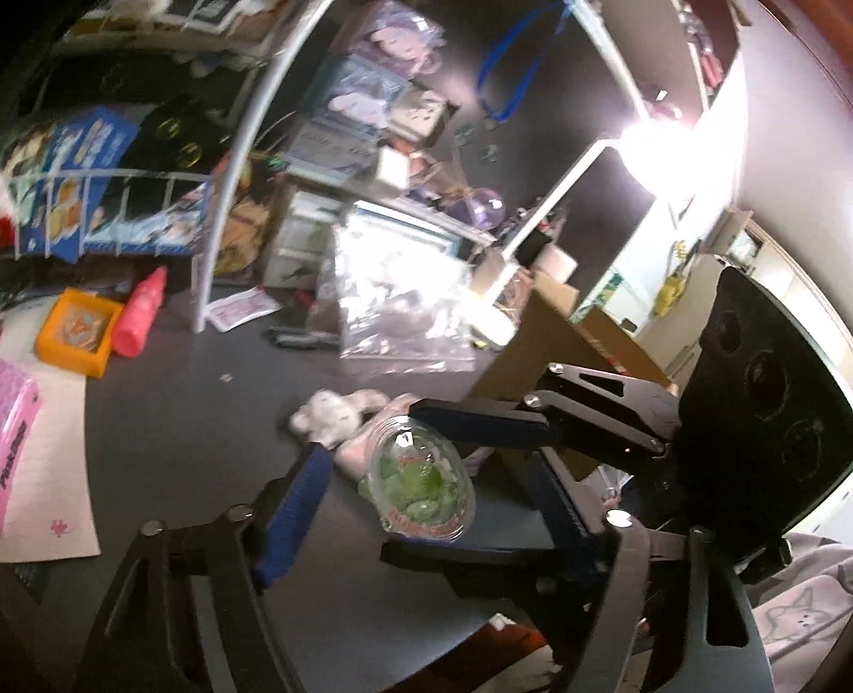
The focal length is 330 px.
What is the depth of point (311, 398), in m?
0.250
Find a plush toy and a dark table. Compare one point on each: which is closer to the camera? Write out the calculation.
Plush toy: at (330, 415), depth ≈ 24.4 cm
Dark table: at (214, 421), depth ≈ 20.6 cm
Compare the depths: 20.6 < 24.4
Closer: dark table
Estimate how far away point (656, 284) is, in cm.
179.7
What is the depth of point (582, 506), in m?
0.080
